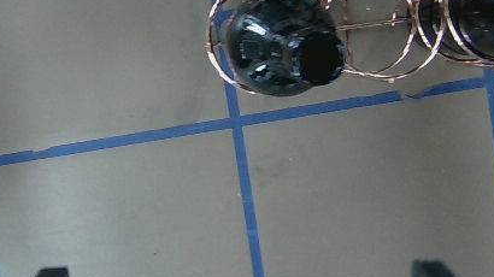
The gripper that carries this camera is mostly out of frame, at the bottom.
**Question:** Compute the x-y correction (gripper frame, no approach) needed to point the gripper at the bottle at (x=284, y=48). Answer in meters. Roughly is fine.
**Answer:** Right by 0.03 meters / up by 0.05 meters.

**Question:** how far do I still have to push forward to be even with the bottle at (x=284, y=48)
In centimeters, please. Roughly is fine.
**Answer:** About 13 centimeters.

